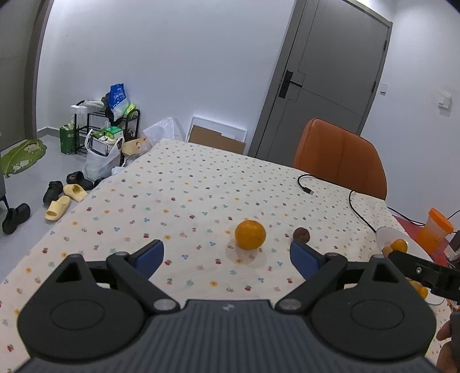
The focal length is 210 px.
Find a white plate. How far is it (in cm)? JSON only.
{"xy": [385, 235], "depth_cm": 33.1}
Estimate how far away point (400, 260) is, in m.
0.139
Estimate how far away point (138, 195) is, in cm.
29.5
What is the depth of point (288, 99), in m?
1.529
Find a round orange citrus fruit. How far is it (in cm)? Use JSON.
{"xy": [249, 232], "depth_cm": 25.0}
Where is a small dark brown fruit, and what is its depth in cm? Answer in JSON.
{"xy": [301, 233], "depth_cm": 29.4}
